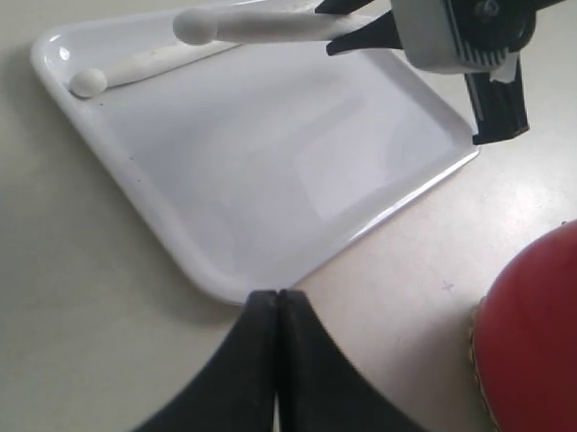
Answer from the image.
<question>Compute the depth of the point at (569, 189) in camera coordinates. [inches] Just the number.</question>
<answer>15.3</answer>
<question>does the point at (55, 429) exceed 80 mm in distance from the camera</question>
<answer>yes</answer>
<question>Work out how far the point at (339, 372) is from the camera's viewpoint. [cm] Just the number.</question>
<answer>8.3</answer>
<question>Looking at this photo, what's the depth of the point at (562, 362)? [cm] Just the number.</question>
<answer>19.7</answer>
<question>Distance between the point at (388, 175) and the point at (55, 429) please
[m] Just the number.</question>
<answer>0.229</answer>
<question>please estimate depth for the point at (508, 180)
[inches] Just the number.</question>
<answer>14.5</answer>
